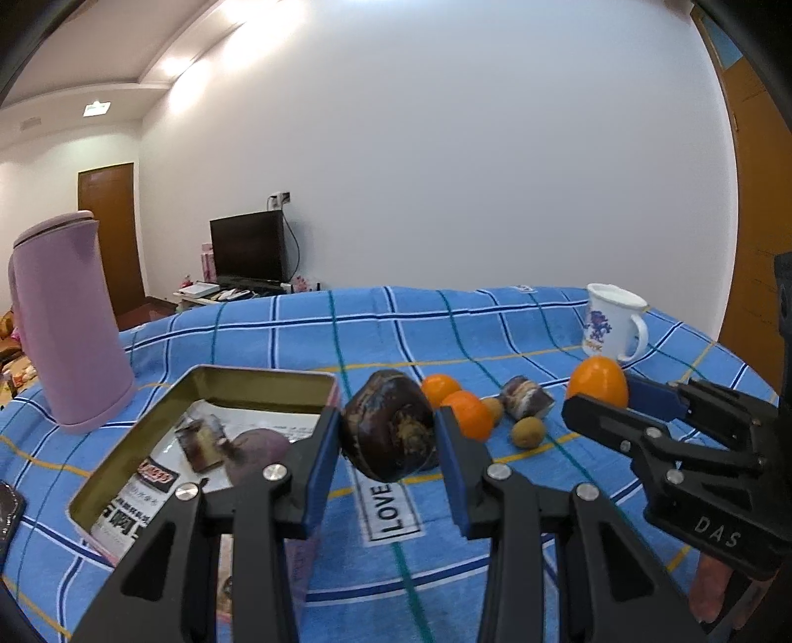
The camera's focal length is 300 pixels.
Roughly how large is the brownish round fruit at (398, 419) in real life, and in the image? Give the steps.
Physical size ≈ 4.0 cm
Endpoints: (356, 468), (422, 392)
Apparent size = √((422 - 356)² + (468 - 392)²) = 101 px
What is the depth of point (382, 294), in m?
0.41
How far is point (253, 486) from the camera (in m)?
0.07
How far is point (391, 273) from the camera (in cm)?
151.1
